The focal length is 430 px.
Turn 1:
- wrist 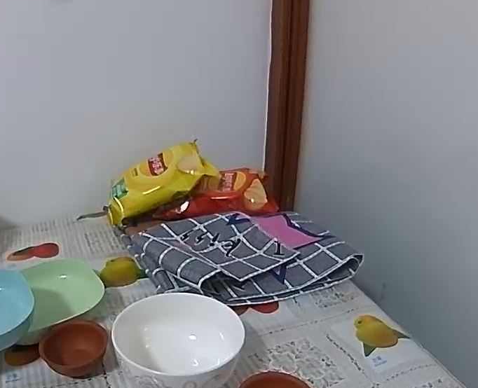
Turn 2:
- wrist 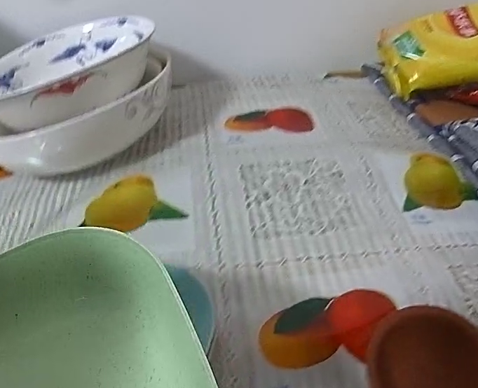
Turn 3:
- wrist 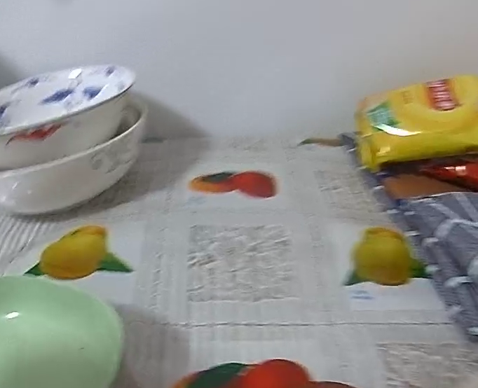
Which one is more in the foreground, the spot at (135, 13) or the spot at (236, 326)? spot at (236, 326)
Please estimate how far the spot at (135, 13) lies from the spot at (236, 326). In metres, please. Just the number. 0.372
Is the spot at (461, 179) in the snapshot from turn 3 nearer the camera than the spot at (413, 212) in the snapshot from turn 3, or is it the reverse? spot at (413, 212) in the snapshot from turn 3
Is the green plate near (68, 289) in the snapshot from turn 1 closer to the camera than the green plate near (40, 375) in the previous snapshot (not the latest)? no
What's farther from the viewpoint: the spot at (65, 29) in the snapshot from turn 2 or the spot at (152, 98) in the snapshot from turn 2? spot at (65, 29) in the snapshot from turn 2
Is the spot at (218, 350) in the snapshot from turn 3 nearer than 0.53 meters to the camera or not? yes
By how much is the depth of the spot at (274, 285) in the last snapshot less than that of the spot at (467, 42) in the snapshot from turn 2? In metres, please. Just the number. 0.079
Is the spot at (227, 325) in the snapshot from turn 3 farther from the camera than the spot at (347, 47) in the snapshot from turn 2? no
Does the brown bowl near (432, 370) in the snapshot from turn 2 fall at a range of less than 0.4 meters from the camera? yes
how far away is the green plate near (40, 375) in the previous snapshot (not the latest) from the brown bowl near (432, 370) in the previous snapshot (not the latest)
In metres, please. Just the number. 0.186
